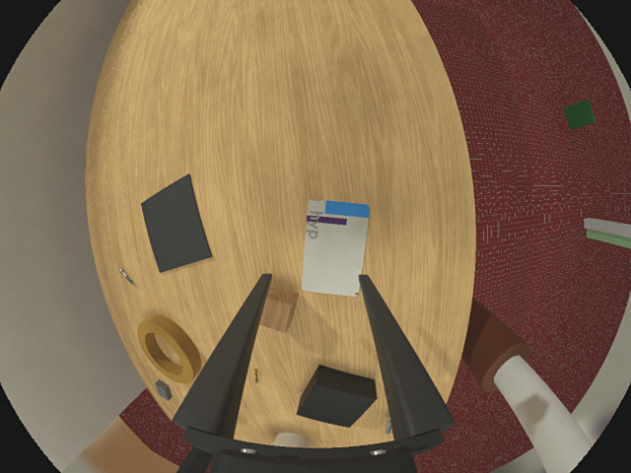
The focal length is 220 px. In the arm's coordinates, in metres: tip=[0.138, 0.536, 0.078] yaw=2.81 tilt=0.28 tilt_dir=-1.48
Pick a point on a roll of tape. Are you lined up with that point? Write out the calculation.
Roll of tape: pixel (177, 343)
Spot straight below the gripper: (321, 258)
Gap right in the picture: about -0.178 m
Gap up in the picture: about -0.117 m
Picture right, in the arm's axes = (cos(yaw), sin(yaw)) = (cos(2.81), sin(2.81)) = (-0.946, 0.326)
Picture up, in the arm's axes = (-sin(yaw), cos(yaw)) = (-0.326, -0.946)
Move = gap right * picture right + gap up * picture up = -0.178 * (-0.946, 0.326) + (-0.117) * (-0.326, -0.946) = (0.207, 0.053) m
Goal = tip + move = (0.138, 0.536) + (0.207, 0.053) = (0.345, 0.589) m
Length of the move = sqrt(0.207^2 + 0.053^2) = 0.214 m
Lined up (within 0.02 m)? 0.214 >= 0.02, so no
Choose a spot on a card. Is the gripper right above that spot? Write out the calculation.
Card: pixel (334, 246)
Spot straight below the gripper: (321, 258)
Gap right in the picture: about 0.012 m
Gap up in the picture: about 0.012 m
Picture right, in the arm's axes = (cos(yaw), sin(yaw)) = (cos(2.81), sin(2.81)) = (-0.946, 0.326)
Picture up, in the arm's axes = (-sin(yaw), cos(yaw)) = (-0.326, -0.946)
Move = gap right * picture right + gap up * picture up = 0.012 * (-0.946, 0.326) + 0.012 * (-0.326, -0.946) = (-0.015, -0.007) m
Goal = tip + move = (0.138, 0.536) + (-0.015, -0.007) = (0.123, 0.529) m
Length of the move = sqrt((-0.015)^2 + (-0.007)^2) = 0.017 m
Lined up (within 0.02 m)? 0.017 < 0.02, so yes
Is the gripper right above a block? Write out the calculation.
Block: pixel (279, 308)
Spot straight below the gripper: (321, 258)
Gap right in the picture: about -0.032 m
Gap up in the picture: about -0.039 m
Picture right, in the arm's axes = (cos(yaw), sin(yaw)) = (cos(2.81), sin(2.81)) = (-0.946, 0.326)
Picture up, in the arm's axes = (-sin(yaw), cos(yaw)) = (-0.326, -0.946)
Move = gap right * picture right + gap up * picture up = -0.032 * (-0.946, 0.326) + (-0.039) * (-0.326, -0.946) = (0.043, 0.026) m
Goal = tip + move = (0.138, 0.536) + (0.043, 0.026) = (0.181, 0.562) m
Length of the move = sqrt(0.043^2 + 0.026^2) = 0.050 m
Lined up (within 0.02 m)? 0.050 >= 0.02, so no
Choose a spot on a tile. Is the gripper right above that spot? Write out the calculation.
Tile: pixel (175, 226)
Spot straight below the gripper: (321, 258)
Gap right in the picture: about -0.163 m
Gap up in the picture: about 0.028 m
Picture right, in the arm's axes = (cos(yaw), sin(yaw)) = (cos(2.81), sin(2.81)) = (-0.946, 0.326)
Picture up, in the arm's axes = (-sin(yaw), cos(yaw)) = (-0.326, -0.946)
Move = gap right * picture right + gap up * picture up = -0.163 * (-0.946, 0.326) + 0.028 * (-0.326, -0.946) = (0.145, -0.080) m
Goal = tip + move = (0.138, 0.536) + (0.145, -0.080) = (0.283, 0.456) m
Length of the move = sqrt(0.145^2 + (-0.080)^2) = 0.166 m
Lined up (within 0.02 m)? 0.166 >= 0.02, so no
